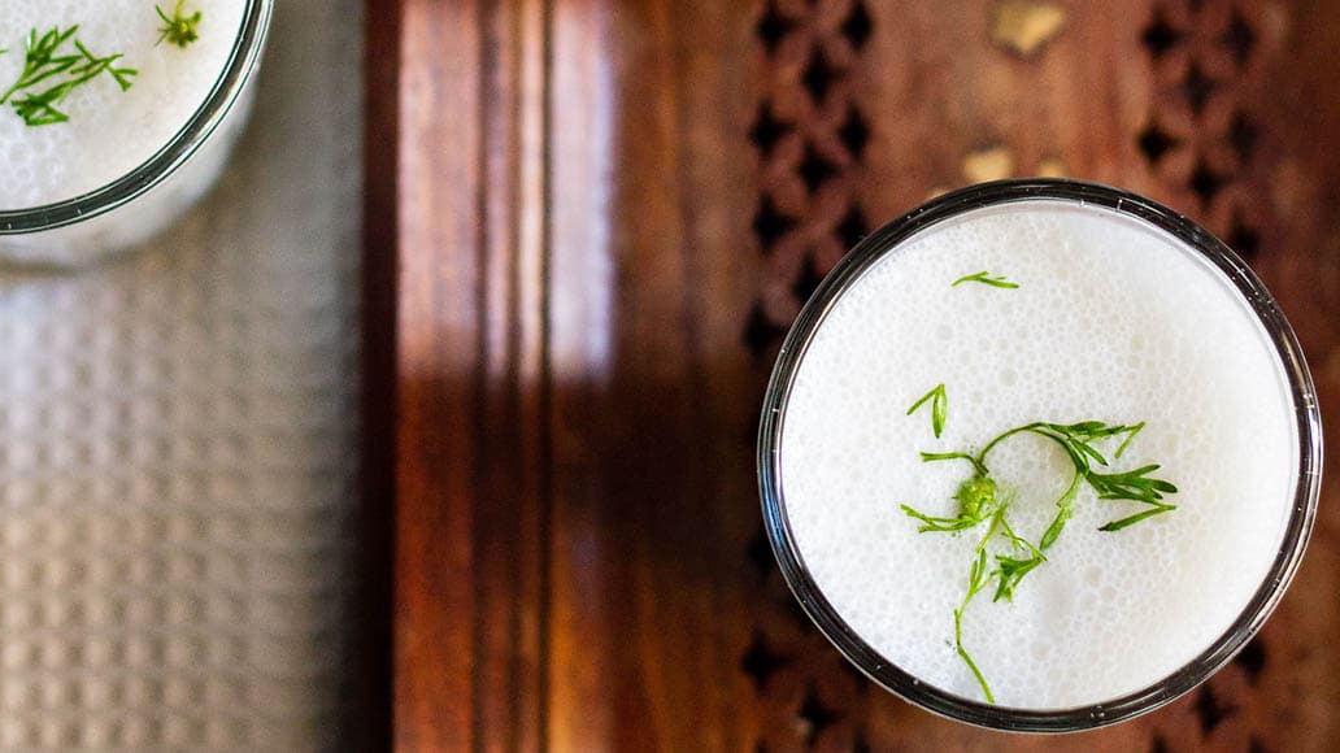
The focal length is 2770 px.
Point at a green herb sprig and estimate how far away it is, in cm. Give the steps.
Location: (996, 503)
Edges: (952, 612), (1143, 427)
Size in pixels = √((1143 - 952)² + (612 - 427)²) = 266 px
True size ≈ 3.5 cm
Depth = focal length · true size / size in pixels = 2770 · 3.5 / 266 = 36.4 cm
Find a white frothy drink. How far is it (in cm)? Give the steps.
Location: (1021, 371)
Edges: (782, 442), (1296, 456)
Size in pixels = √((1296 - 782)² + (456 - 442)²) = 514 px
True size ≈ 6.9 cm
Depth = focal length · true size / size in pixels = 2770 · 6.9 / 514 = 37.2 cm
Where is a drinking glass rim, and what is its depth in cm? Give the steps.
Location: (1083, 712)
Edges: (761, 482), (1322, 435)
Size in pixels = √((1322 - 761)² + (482 - 435)²) = 563 px
True size ≈ 7.5 cm
Depth = focal length · true size / size in pixels = 2770 · 7.5 / 563 = 36.9 cm
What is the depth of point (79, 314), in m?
0.42
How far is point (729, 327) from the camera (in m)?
0.41
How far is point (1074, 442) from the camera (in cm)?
36.5
